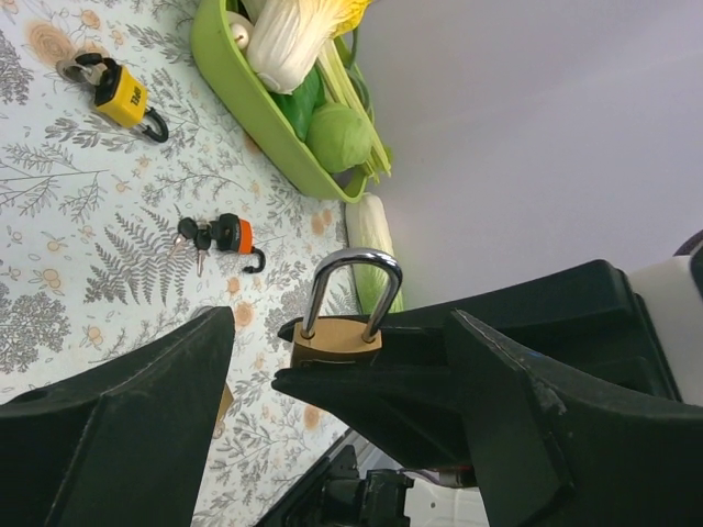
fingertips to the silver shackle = 0.045 meters.
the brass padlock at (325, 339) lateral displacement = Left by 0.004 meters.
